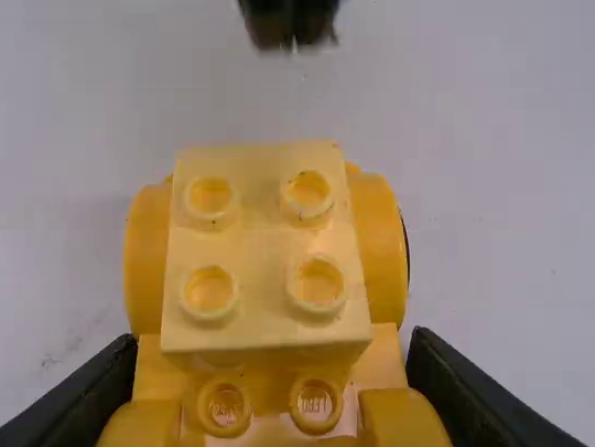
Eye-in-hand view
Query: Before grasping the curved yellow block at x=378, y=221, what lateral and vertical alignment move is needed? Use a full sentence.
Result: Relative to where the gripper currently aims, the curved yellow block at x=378, y=221 lies 21 mm to the right and 31 mm up.
